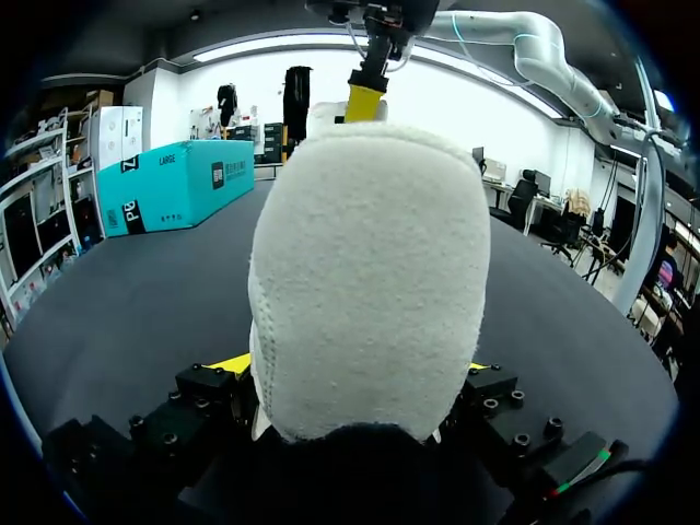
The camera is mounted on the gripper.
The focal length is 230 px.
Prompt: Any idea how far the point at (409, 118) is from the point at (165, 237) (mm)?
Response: 3287 millimeters

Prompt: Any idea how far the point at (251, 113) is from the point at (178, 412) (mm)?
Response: 3454 millimeters

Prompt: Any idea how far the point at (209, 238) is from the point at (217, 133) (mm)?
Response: 3288 millimeters

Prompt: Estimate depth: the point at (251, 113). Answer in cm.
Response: 242.7 centimeters

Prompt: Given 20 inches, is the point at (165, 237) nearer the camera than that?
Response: yes

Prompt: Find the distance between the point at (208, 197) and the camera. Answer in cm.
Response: 37.9 centimeters

